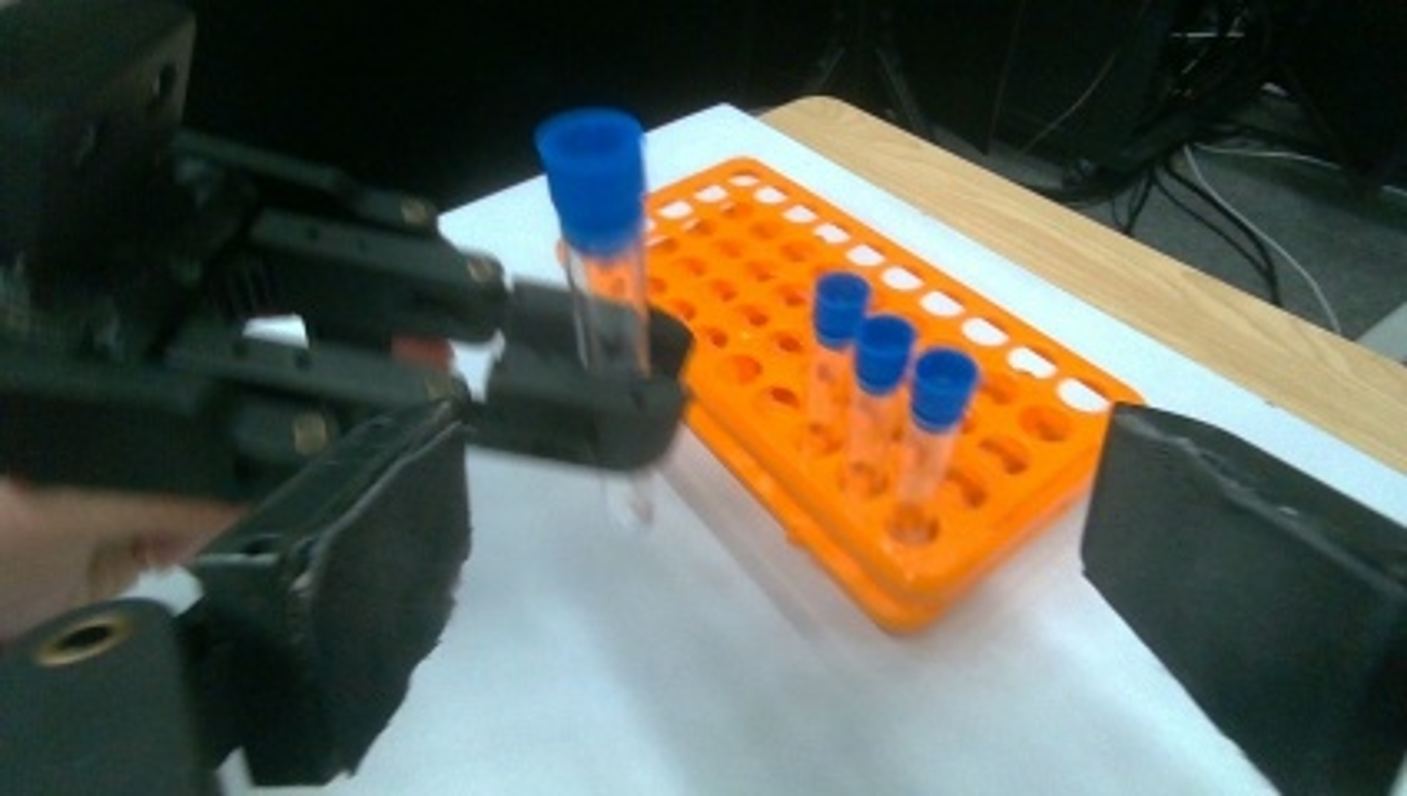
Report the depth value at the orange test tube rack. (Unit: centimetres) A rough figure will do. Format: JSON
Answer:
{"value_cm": 34}
